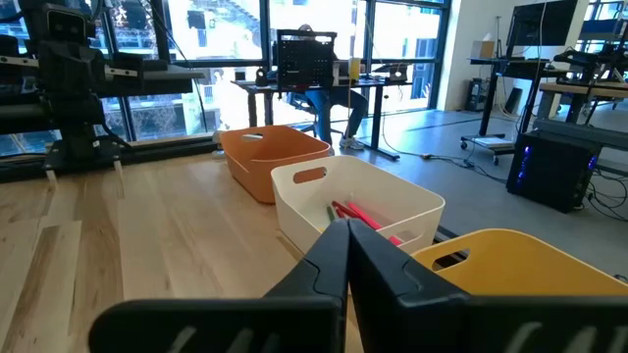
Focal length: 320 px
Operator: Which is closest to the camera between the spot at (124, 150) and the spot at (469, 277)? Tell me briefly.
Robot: That would be the spot at (469, 277).
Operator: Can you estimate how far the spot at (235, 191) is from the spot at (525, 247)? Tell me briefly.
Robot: About 426 mm apart.
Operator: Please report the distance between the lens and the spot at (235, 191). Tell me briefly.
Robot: Approximately 551 mm.
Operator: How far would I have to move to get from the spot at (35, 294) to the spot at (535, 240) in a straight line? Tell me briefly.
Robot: That's roughly 483 mm.
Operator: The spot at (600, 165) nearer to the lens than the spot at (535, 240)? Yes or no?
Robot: No.
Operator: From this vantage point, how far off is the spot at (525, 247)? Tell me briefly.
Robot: It's about 286 mm away.
